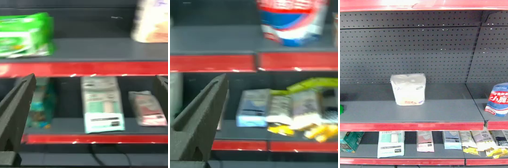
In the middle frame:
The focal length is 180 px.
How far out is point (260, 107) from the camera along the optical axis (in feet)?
2.537

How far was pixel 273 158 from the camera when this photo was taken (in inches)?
39.45

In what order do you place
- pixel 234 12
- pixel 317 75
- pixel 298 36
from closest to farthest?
pixel 298 36, pixel 234 12, pixel 317 75

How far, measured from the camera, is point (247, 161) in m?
1.027

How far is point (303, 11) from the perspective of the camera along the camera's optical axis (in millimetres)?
338

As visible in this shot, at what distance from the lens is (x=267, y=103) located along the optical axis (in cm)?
78.7

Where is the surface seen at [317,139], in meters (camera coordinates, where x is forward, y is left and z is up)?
(0.655, -0.248, -0.217)

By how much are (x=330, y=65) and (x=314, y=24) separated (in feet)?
0.314

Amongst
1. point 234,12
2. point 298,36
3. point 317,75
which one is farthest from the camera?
point 317,75

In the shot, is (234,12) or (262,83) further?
(262,83)

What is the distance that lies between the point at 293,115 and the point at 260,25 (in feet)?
1.325

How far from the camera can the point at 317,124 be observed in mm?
641

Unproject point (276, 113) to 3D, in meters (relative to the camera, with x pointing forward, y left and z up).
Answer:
(0.738, -0.097, -0.125)

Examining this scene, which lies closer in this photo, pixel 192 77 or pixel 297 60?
pixel 297 60

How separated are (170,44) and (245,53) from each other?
191mm

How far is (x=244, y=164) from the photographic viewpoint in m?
1.017

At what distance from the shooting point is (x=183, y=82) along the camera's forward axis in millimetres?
932

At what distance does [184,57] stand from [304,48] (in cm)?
27.0

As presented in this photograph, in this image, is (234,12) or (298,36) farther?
(234,12)

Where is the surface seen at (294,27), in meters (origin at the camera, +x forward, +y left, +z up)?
(0.359, -0.086, 0.119)

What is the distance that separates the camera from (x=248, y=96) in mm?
846

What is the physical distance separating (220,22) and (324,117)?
1.586ft

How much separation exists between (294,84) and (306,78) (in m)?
0.070
